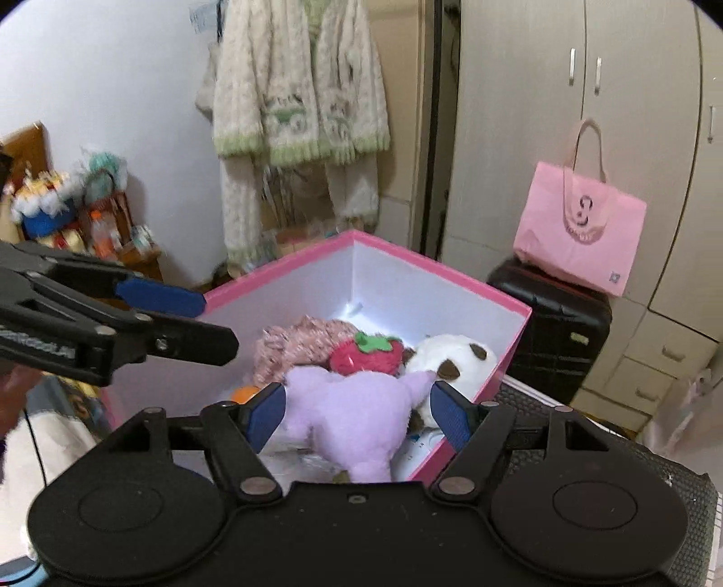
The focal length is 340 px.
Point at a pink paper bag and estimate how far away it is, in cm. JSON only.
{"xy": [581, 229], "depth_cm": 67.0}
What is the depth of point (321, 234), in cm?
115.0
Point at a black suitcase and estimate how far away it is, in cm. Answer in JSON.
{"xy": [563, 339], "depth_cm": 72.2}
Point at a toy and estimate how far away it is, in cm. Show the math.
Location: (377, 353)
Edges: (331, 354), (402, 354)
Span in pixels = 402 - 331 = 71 px
Actual span ~ 6.2 cm
Distance from the camera = focal length * actual span / span in pixels = 340 * 6.2 / 71 = 29.7 cm
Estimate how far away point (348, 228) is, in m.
1.185
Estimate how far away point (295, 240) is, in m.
1.171
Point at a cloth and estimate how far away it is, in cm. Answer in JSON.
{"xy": [299, 86], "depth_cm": 75.2}
